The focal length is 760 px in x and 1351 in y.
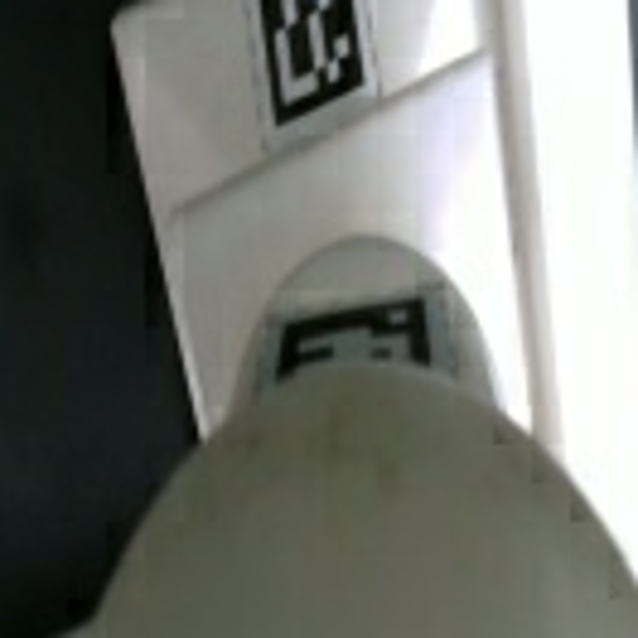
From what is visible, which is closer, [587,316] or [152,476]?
[587,316]

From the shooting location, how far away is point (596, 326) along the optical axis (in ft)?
0.557

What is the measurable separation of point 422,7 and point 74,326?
0.326ft

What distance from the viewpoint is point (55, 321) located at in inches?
7.80

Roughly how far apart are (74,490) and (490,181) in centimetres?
13.0

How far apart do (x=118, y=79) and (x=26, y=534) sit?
7.8 cm

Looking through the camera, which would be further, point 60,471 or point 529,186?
point 60,471

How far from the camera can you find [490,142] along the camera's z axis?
12.8cm

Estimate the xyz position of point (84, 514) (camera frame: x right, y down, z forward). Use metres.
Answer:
(-0.065, 0.030, 0.209)

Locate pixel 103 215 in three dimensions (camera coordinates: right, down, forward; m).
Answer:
(-0.054, -0.015, 0.193)

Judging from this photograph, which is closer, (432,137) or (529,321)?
(432,137)

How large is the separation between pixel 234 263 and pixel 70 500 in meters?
0.100

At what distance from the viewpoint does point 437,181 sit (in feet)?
0.421

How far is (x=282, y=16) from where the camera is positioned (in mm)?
169

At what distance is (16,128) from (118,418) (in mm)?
48

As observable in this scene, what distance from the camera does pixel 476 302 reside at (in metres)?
0.133

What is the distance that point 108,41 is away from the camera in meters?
0.184

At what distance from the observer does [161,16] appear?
6.82 inches

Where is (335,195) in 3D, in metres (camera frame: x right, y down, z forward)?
(0.003, -0.012, 0.129)

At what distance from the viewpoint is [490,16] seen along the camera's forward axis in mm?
171

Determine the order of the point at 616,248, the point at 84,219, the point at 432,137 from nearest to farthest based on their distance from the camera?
the point at 432,137
the point at 616,248
the point at 84,219

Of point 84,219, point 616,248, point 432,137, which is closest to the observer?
point 432,137

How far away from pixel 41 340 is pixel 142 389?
2.7cm
